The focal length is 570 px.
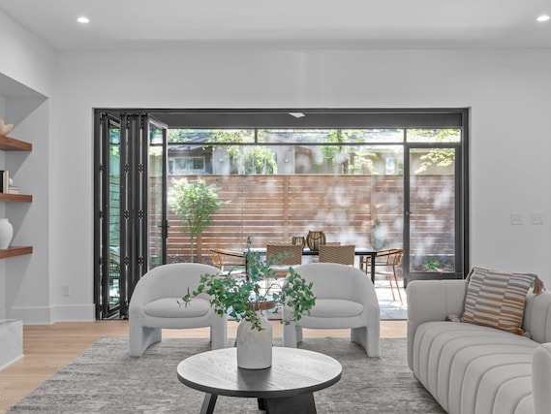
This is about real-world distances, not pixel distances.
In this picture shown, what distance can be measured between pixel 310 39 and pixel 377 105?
3.17ft

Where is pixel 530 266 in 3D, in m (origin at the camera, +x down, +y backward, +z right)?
(0.60, -5.75, 2.60)

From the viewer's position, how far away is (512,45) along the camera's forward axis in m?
5.68

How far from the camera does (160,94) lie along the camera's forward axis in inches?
230

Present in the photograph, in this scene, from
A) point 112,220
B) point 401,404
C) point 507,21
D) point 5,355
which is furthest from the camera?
point 112,220

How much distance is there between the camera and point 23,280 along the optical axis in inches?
223

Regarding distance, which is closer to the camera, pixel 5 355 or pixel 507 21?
pixel 5 355

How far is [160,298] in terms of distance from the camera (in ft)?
15.2

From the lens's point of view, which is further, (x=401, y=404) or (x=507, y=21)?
(x=507, y=21)

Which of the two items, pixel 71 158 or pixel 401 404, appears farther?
pixel 71 158

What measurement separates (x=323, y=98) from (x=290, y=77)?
414 millimetres

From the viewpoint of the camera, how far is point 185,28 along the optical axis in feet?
17.2

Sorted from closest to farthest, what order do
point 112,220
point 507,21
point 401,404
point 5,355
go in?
point 401,404, point 5,355, point 507,21, point 112,220

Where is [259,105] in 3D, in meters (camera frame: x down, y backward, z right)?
(-1.05, -5.86, -0.17)

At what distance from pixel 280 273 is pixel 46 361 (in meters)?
3.24

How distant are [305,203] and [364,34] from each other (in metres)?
4.06

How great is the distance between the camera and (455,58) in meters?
5.82

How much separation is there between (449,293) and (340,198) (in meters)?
5.50

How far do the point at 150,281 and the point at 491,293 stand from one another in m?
2.57

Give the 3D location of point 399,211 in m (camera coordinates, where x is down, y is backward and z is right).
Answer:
(0.08, -8.92, 1.96)

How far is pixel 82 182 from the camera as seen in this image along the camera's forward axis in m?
5.82

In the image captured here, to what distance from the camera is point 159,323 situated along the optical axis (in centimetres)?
427

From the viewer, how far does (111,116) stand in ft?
19.8
